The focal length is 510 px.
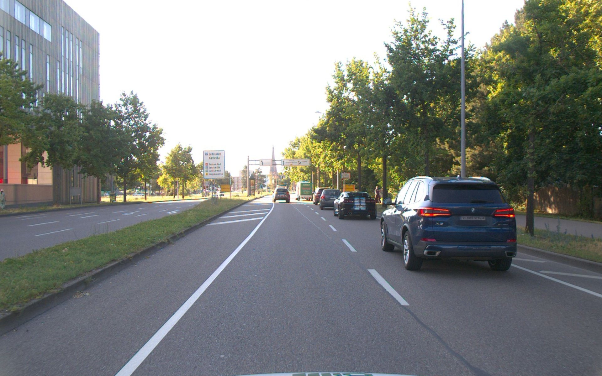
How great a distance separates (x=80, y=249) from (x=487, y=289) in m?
7.63

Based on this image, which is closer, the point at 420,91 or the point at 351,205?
the point at 420,91

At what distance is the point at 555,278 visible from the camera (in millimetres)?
8828

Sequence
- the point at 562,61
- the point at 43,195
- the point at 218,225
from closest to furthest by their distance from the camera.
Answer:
the point at 562,61, the point at 218,225, the point at 43,195

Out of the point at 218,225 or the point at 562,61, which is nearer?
the point at 562,61

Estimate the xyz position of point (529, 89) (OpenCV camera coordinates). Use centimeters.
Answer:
(622, -253, 1406)

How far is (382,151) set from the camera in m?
33.5

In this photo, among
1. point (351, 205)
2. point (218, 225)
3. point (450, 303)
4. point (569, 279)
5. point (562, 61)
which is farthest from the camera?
point (351, 205)

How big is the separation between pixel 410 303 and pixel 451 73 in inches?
722

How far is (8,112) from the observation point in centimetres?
3280

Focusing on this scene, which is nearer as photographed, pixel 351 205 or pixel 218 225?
pixel 218 225

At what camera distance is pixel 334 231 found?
17.8 metres

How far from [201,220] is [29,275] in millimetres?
13128

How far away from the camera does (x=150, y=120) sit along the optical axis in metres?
65.9

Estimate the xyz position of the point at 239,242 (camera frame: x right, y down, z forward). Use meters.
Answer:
(-1.85, 1.53, 14.01)

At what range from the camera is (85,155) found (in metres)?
50.7

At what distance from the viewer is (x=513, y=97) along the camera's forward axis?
15556mm

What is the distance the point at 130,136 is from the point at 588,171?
44.4m

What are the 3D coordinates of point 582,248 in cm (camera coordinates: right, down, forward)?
(650, 142, 1189)

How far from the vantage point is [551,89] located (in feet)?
43.7

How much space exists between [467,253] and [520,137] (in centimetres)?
1977

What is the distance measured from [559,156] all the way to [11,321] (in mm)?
22600

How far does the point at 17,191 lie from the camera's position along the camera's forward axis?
49.8 meters
